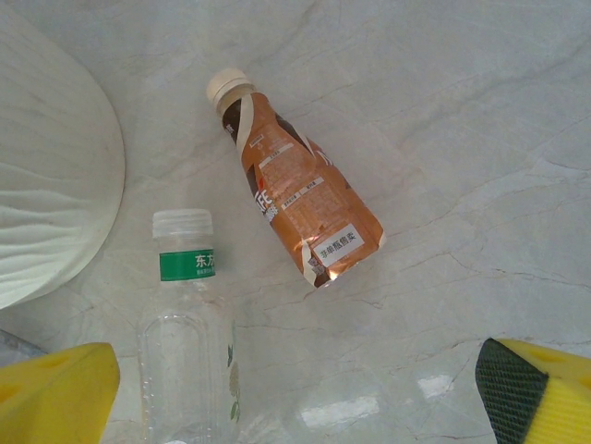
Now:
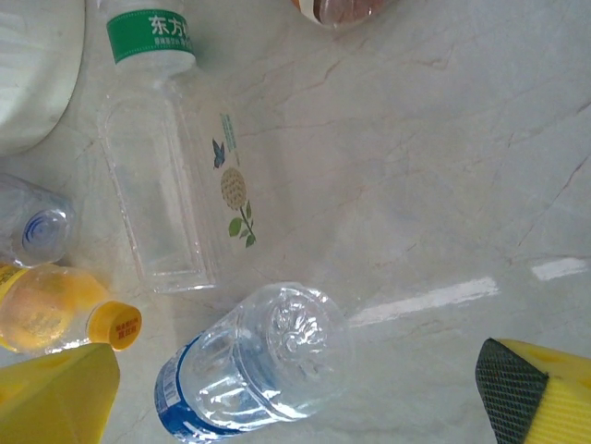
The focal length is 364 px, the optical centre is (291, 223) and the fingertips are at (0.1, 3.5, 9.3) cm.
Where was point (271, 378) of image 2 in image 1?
out of view
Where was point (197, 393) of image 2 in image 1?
out of view
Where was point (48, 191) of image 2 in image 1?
[26, 342]
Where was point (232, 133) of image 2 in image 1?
[234, 332]
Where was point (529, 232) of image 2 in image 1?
[427, 419]
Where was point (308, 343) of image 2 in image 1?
out of view
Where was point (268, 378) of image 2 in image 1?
out of view
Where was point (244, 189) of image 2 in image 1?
[238, 375]
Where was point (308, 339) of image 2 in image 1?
out of view
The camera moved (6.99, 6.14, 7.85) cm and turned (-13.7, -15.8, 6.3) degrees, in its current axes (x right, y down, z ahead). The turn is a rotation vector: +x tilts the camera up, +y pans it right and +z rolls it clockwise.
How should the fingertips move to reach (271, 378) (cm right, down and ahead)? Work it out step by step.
Same point in image 1: out of view, so can't triangulate
Depth ≈ 16.4 cm
Right of the camera = (x - centre x) × depth / focal length = (271 - 291) × 16.4 / 364 = -0.9 cm
Down from the camera = (y - centre y) × depth / focal length = (378 - 223) × 16.4 / 364 = 7.0 cm
Offset = (right, down, depth) - fingertips = (-0.9, 7.0, 16.4) - (0.1, 3.5, 9.3) = (-1.0, 3.5, 7.1) cm
If I closed now, would that point be between the fingertips? no
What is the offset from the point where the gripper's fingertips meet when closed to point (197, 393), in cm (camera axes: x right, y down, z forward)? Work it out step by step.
Same point in image 1: out of view, so can't triangulate
Depth ≈ 18.3 cm
Right of the camera = (x - centre x) × depth / focal length = (197 - 291) × 18.3 / 364 = -4.7 cm
Down from the camera = (y - centre y) × depth / focal length = (393 - 223) × 18.3 / 364 = 8.5 cm
Offset = (right, down, depth) - fingertips = (-4.7, 8.5, 18.3) - (0.1, 3.5, 9.3) = (-4.8, 5.0, 9.0) cm
If I closed now, would that point be between the fingertips? no
